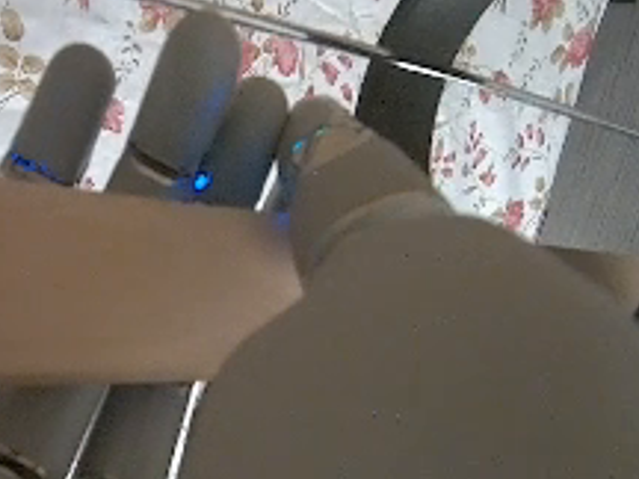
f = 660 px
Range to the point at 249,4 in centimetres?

68.4 centimeters

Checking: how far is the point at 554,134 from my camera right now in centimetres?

112.1 centimeters

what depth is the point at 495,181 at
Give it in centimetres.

106.2 centimeters

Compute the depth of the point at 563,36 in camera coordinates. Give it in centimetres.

106.6 centimeters

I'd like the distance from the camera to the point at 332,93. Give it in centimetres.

79.2 centimeters

